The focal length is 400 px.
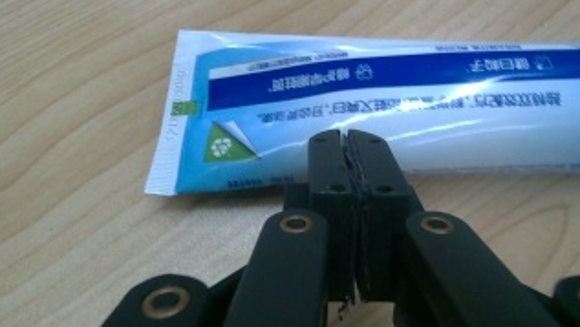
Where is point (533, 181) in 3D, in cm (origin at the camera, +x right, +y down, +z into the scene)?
(7.9, 0.6, 12.2)

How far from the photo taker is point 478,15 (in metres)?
0.15

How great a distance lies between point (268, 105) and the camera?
0.389ft

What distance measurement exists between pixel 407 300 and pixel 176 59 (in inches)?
4.21

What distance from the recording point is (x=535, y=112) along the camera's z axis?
0.10 meters

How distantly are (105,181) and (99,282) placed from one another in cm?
3.1

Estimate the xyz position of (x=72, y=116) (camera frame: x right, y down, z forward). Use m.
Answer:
(-0.072, -0.016, 0.137)

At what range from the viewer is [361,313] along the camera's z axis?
110mm

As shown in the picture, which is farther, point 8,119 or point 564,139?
point 8,119

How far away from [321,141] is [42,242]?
0.287 ft

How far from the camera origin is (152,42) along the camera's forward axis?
14.8 centimetres

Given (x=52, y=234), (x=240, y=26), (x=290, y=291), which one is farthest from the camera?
(x=240, y=26)

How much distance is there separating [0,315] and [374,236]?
106 mm

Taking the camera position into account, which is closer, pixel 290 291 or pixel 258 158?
pixel 290 291

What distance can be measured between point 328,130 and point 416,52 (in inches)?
1.34

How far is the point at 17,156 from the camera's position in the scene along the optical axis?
132 mm

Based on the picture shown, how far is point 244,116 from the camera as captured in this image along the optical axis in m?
0.12

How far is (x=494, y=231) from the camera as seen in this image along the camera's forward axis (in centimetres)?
11.7

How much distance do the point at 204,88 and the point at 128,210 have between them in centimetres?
4.4

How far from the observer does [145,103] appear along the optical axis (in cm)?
13.8

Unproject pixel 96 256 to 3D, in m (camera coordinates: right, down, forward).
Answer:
(-0.056, 0.027, 0.119)

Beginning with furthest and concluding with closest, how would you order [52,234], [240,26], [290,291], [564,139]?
[240,26], [52,234], [564,139], [290,291]
